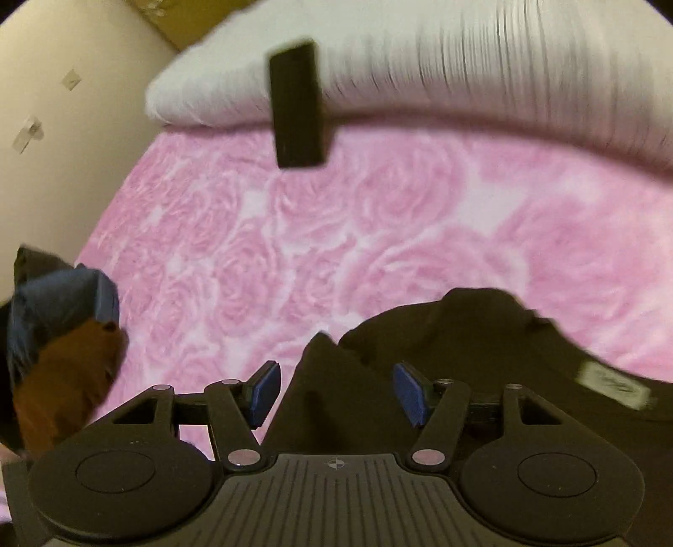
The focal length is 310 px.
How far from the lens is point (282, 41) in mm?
305

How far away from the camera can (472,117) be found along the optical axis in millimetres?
262

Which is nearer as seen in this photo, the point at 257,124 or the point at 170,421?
the point at 170,421

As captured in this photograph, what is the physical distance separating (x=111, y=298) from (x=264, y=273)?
0.316 metres

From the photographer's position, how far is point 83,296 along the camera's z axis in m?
0.403

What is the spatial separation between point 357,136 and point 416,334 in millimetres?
239

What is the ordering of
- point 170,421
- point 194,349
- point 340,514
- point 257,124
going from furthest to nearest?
point 257,124
point 194,349
point 170,421
point 340,514

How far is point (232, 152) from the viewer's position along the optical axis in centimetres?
43.0

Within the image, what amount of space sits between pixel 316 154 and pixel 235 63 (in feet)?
0.728

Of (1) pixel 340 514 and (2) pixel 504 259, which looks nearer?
(1) pixel 340 514

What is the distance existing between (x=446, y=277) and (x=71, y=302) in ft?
1.729

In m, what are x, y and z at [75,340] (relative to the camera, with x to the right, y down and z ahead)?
(-0.386, 0.076, 0.366)

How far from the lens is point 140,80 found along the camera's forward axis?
1.078m

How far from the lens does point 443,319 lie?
0.194 meters

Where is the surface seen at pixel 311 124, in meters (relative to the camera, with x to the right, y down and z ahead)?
(-0.017, -0.186, 0.318)

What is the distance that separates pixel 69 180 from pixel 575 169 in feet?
5.523

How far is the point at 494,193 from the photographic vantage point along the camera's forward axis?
225mm

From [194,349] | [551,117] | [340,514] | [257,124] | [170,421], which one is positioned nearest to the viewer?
[340,514]

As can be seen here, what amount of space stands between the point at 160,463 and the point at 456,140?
320 mm

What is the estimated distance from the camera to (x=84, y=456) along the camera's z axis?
0.148ft

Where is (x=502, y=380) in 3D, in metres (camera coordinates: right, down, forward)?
(0.107, 0.055, 0.165)

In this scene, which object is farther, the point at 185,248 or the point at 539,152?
the point at 185,248

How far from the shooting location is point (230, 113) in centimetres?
43.0
